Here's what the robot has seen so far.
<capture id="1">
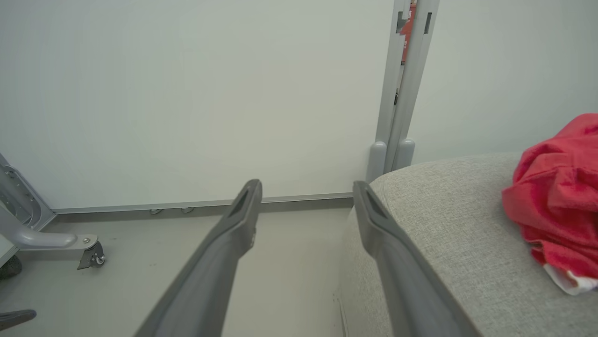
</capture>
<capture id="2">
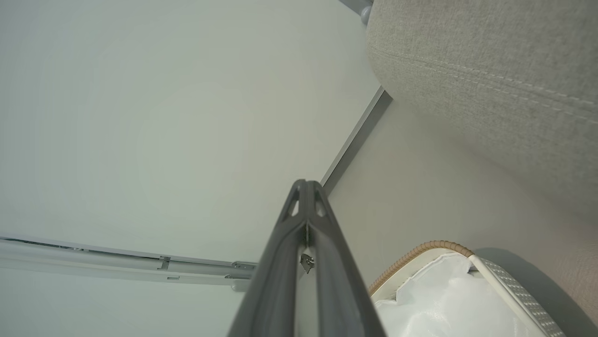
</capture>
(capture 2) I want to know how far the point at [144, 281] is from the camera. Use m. Somewhere near 0.687m.
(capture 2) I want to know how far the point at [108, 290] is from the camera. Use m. About 0.631m.
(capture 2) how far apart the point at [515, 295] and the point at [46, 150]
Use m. 0.920m or so.
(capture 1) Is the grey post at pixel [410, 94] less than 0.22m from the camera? no
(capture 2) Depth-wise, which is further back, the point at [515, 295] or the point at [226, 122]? The point at [226, 122], it's more distant.
